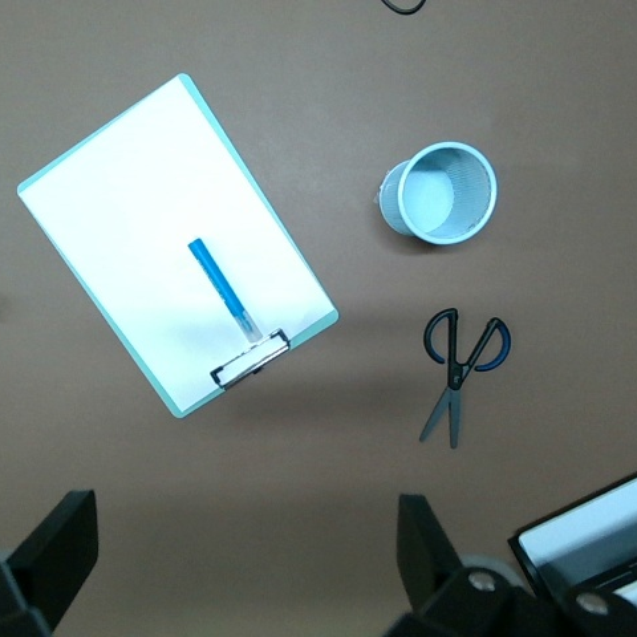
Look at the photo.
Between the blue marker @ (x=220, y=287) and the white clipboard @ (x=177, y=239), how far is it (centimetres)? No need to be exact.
Around 7 cm.
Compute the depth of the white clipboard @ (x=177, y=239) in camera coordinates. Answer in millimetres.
That's 559 mm.
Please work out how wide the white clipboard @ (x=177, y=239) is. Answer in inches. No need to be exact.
9 in wide.
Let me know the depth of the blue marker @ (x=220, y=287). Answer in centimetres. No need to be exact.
The depth is 55 cm.
